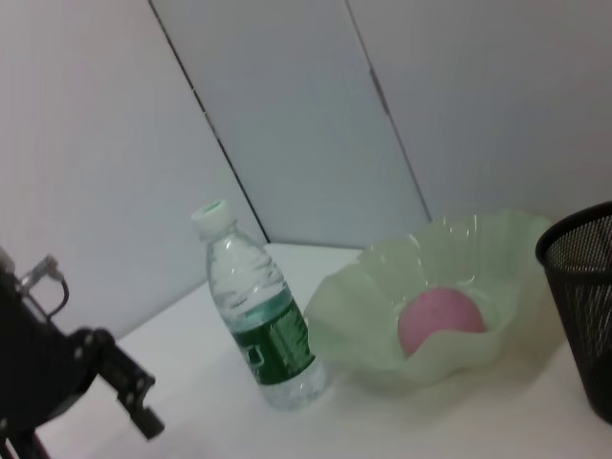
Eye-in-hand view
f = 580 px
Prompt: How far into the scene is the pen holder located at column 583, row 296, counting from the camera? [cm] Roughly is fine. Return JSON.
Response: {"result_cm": 29}

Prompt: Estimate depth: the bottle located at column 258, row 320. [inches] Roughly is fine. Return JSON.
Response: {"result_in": 18}

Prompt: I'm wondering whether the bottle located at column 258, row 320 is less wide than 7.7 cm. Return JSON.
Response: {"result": true}

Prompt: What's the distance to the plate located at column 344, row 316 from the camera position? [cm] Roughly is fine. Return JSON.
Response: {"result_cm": 51}

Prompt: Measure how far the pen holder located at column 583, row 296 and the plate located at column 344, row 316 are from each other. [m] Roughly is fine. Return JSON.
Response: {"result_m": 0.25}

